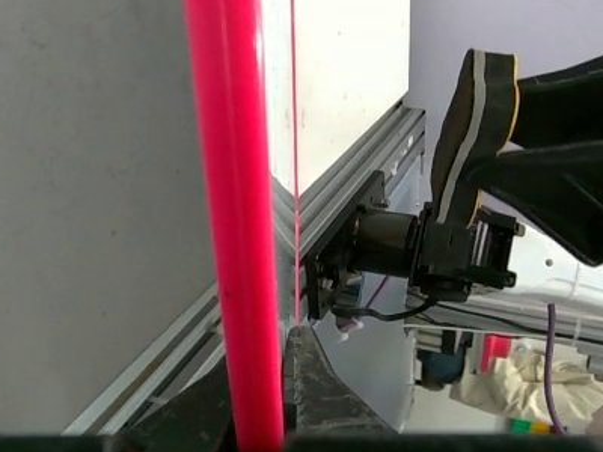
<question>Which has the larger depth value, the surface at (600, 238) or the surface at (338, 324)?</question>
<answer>Farther: the surface at (338, 324)</answer>
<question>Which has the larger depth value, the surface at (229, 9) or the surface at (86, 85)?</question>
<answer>Farther: the surface at (86, 85)</answer>
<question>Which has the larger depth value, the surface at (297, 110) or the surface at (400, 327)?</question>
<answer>Farther: the surface at (400, 327)</answer>
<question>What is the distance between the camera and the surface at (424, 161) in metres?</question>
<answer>It's about 0.85 meters away.</answer>
